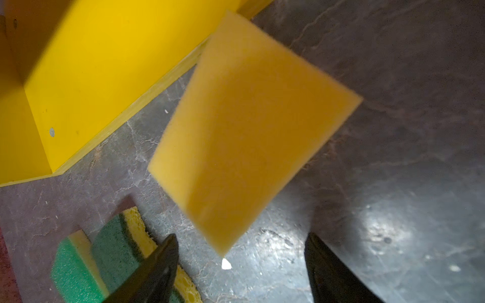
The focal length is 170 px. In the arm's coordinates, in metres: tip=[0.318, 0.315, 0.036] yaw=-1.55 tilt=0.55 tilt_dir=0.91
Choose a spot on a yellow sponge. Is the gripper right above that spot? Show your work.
Yellow sponge: at (261, 108)
Where the gripper would land: (255, 223)
Gap right in the image ≈ 0.012 m
Gap up in the image ≈ 0.069 m
Image right, in the arm's axes = (cos(yaw), sin(yaw)) = (cos(-1.55), sin(-1.55)) = (0.021, -1.000)
Image up, in the arm's axes = (-sin(yaw), cos(yaw)) = (1.000, 0.021)
Move = gap right × image right + gap up × image up = 0.012 × (0.021, -1.000) + 0.069 × (1.000, 0.021) = (0.069, -0.011) m
Goal = tip + move = (0.318, 0.315) + (0.069, -0.011) = (0.387, 0.304) m
Length of the move = √(0.069² + (-0.011)²) = 0.070 m
Lined up (within 0.02 m)? 0.070 ≥ 0.02, so no
